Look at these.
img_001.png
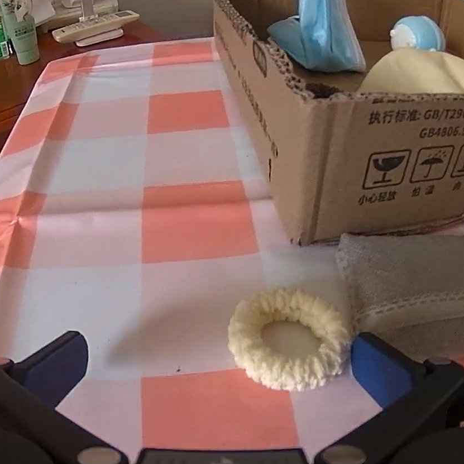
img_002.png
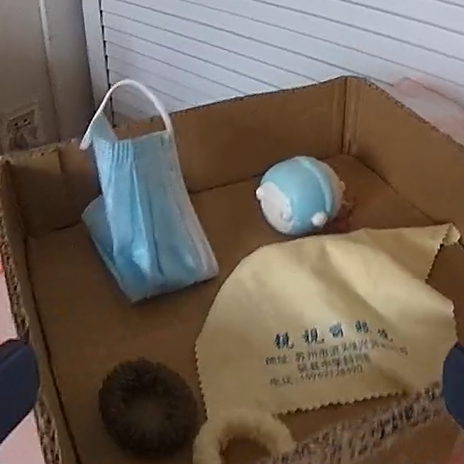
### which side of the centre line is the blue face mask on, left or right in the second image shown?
left

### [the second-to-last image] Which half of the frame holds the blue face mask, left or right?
right

